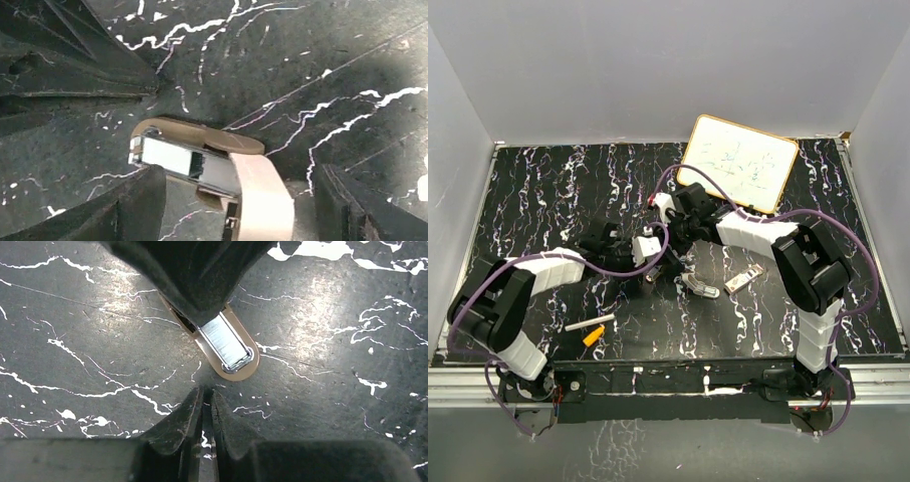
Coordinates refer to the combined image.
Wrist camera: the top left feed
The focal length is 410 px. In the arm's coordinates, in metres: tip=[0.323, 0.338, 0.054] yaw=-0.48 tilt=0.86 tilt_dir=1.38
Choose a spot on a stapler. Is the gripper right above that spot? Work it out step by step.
Stapler: at (208, 170)
Going straight down, the gripper lands at: (240, 172)
Offset right in the image ≈ -0.014 m
Offset up in the image ≈ -0.001 m
Image right, in the arm's axes = (cos(yaw), sin(yaw)) = (cos(-0.48), sin(-0.48)) = (0.887, -0.462)
Image up, in the arm's axes = (-sin(yaw), cos(yaw)) = (0.462, 0.887)
Move = offset right × image right + offset up × image up = -0.014 × (0.887, -0.462) + (-0.001) × (0.462, 0.887) = (-0.013, 0.006) m
New position = tip + move = (0.323, 0.338) + (-0.013, 0.006) = (0.310, 0.344) m
Length of the move = √((-0.013)² + 0.006²) = 0.014 m
Lined up (within 0.02 m)? 0.014 < 0.02, so yes
